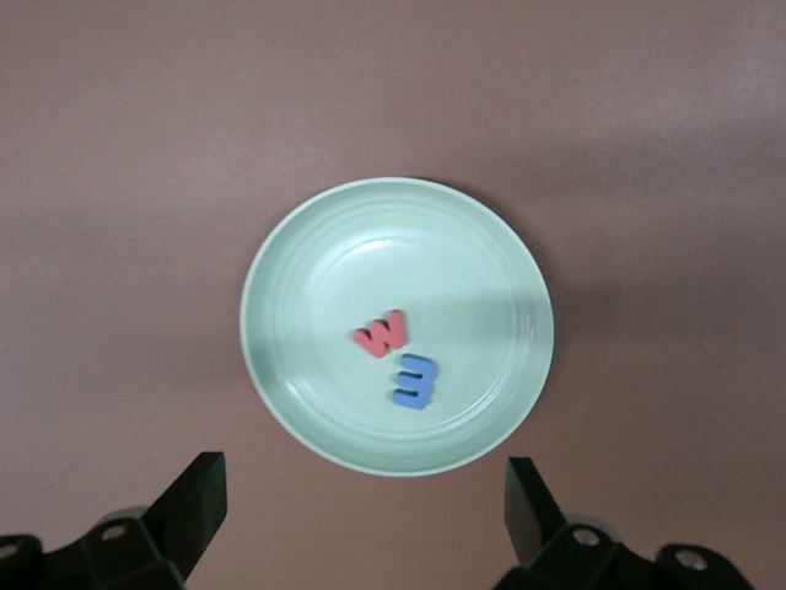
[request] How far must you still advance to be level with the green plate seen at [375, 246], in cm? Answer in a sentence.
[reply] Ignoring sideways offset, the green plate seen at [375, 246] is ahead of the fingertips along the gripper's pointing direction by 15.5 centimetres.
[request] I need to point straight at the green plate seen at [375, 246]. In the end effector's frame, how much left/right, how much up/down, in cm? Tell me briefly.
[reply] Go 0.4 centimetres left and 8.4 centimetres up.
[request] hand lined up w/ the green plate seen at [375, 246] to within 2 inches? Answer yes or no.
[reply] No
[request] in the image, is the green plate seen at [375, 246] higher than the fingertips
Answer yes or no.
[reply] Yes.
